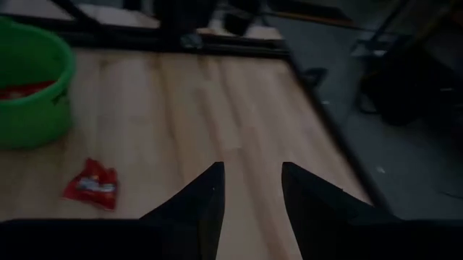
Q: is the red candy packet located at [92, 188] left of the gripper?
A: Yes
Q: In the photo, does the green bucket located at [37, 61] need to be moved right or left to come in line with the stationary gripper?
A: Right
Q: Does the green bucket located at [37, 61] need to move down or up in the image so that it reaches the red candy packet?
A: Down
